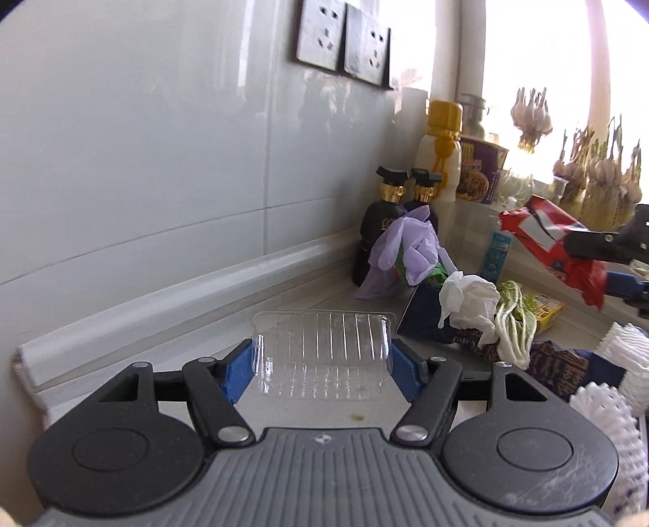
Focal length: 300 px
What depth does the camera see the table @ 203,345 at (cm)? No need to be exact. 24 centimeters.
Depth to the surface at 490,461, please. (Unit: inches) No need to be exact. 2 inches.
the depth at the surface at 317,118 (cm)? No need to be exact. 26 centimeters.
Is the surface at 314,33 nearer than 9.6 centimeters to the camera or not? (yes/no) No.
